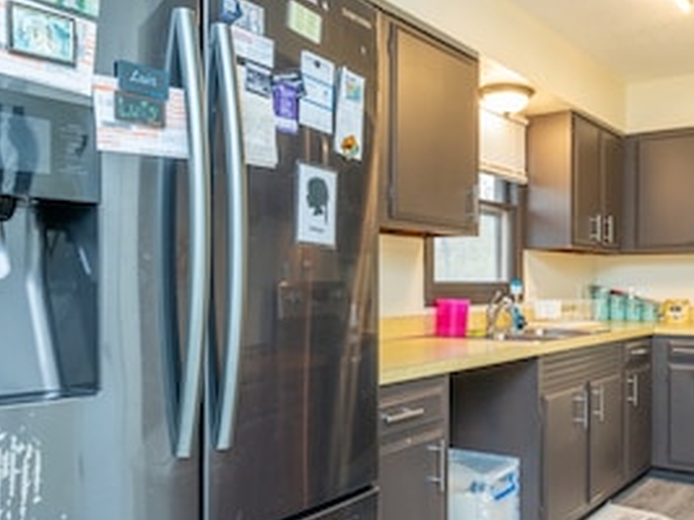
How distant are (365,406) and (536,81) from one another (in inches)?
91.9

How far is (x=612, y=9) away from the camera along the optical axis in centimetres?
306

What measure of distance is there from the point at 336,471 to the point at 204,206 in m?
0.61

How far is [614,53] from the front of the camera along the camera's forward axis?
143 inches

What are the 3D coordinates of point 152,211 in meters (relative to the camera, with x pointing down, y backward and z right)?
(-0.07, -1.13, -0.28)

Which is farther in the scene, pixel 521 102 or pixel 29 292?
pixel 521 102

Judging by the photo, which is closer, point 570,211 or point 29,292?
point 29,292

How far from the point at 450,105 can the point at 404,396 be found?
4.19 ft

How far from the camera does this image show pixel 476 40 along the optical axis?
289cm

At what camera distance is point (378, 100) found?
5.06 feet

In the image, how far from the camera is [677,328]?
3511 mm

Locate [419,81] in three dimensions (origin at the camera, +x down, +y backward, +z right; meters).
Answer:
(-0.67, -2.59, 0.30)

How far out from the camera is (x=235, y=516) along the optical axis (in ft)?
3.98

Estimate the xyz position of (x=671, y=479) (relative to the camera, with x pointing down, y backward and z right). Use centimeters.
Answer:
(125, -347, 184)

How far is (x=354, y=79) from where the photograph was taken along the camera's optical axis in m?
1.47

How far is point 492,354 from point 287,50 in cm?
138

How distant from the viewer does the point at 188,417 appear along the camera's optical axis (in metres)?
1.12

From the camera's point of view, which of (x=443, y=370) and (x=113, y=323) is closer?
(x=113, y=323)

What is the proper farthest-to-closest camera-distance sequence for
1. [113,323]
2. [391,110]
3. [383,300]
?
[383,300] > [391,110] > [113,323]

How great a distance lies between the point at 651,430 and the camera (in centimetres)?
350

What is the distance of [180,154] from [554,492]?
2.21m

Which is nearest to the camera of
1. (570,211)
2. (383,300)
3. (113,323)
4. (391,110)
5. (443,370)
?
(113,323)

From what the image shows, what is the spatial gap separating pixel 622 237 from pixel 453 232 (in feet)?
5.85
